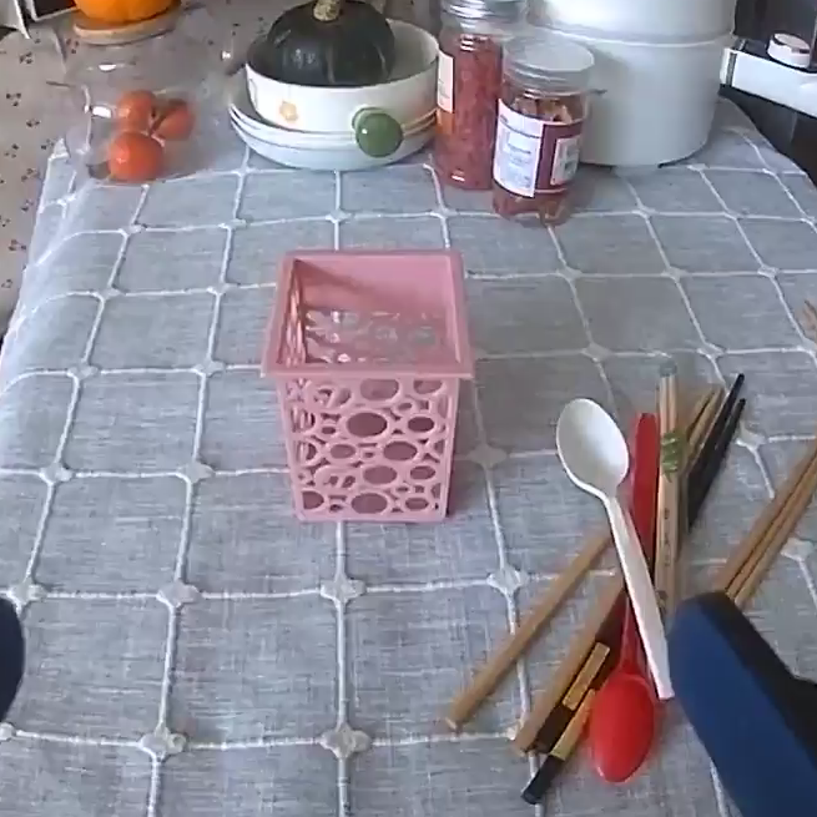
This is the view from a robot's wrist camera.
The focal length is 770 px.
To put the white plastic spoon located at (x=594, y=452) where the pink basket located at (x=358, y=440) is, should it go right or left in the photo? left
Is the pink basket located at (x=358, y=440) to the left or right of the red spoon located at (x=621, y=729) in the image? left
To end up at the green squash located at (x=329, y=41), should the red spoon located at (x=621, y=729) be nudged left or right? left
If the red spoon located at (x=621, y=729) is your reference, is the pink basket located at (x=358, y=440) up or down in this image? up
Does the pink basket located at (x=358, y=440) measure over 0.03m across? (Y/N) Y
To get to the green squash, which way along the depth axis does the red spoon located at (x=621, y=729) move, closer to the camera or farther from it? farther
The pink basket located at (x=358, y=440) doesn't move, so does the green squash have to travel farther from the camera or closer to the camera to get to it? closer
